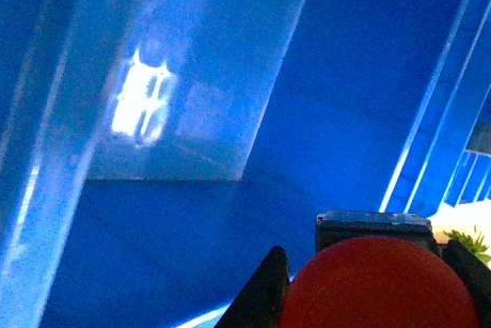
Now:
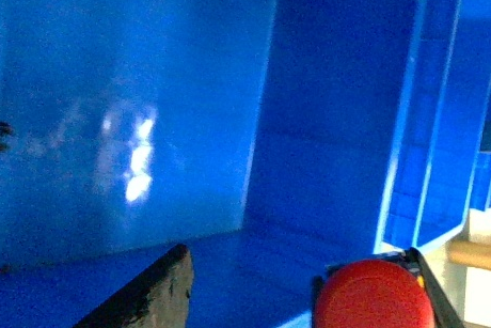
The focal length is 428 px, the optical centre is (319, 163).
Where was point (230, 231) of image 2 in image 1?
[230, 180]
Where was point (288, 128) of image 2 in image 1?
[310, 89]
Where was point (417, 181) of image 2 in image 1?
[415, 165]
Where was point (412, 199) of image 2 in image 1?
[407, 181]
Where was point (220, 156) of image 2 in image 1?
[238, 103]
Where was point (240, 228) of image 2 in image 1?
[241, 178]
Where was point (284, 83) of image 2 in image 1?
[313, 43]
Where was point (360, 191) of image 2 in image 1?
[372, 164]
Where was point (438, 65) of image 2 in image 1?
[458, 58]
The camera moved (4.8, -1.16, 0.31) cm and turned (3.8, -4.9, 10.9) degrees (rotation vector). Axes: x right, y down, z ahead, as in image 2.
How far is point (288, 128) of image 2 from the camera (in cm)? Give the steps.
Match in image 1: (310, 89)
Lens distortion: small
Without the rotation = (310, 89) rotated by (-3.8, 4.9, -10.9) degrees = (335, 117)
Shift in x = 335 - 288 = 47 px
Pixels from centre = 335 - 319 = 16 px
Depth = (focal length · move right - pixels from centre · move ahead) / shift = (428 · 4.8 - 16 · 0.31) / 47 = (2054.4 - 4.96) / 47 = 2049.44 / 47 = 43.6 cm
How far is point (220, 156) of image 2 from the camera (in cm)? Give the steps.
Match in image 1: (238, 103)
Lens distortion: small
Without the rotation = (238, 103) rotated by (-3.8, 4.9, -10.9) degrees = (269, 145)
Shift in x = 269 - 220 = 49 px
Pixels from centre = 269 - 319 = -50 px
Depth = (focal length · move right - pixels from centre · move ahead) / shift = (428 · 4.8 - (-50) · 0.31) / 49 = (2054.4 - (-15.5)) / 49 = 2069.9 / 49 = 42.2 cm
